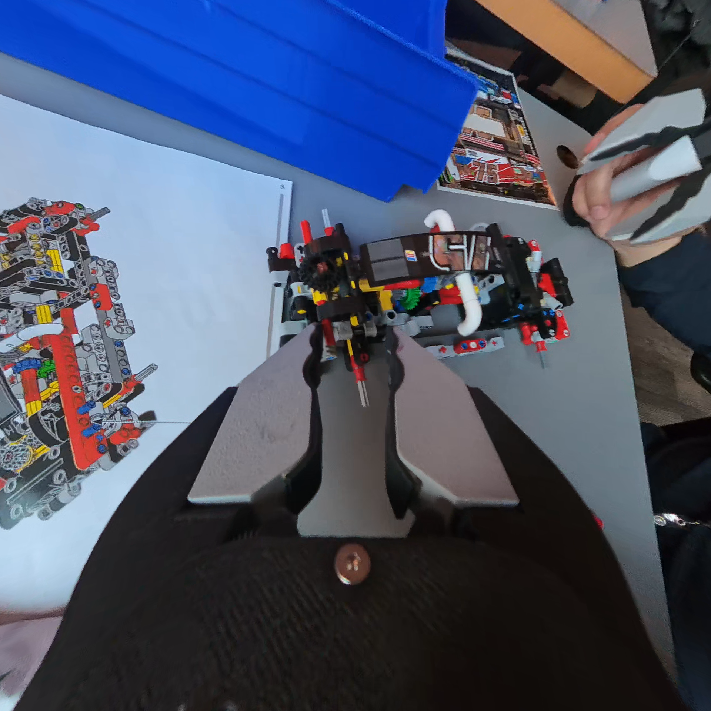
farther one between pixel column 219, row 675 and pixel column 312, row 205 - Pixel column 312, row 205.
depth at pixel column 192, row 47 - 15.7cm.
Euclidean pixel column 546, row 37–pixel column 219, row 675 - 53.4cm.
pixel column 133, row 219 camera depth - 17.3cm.
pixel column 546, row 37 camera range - 32.6cm.
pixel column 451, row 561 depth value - 5.0cm.
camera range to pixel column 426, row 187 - 22.3cm.
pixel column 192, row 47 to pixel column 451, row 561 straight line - 24.6cm.
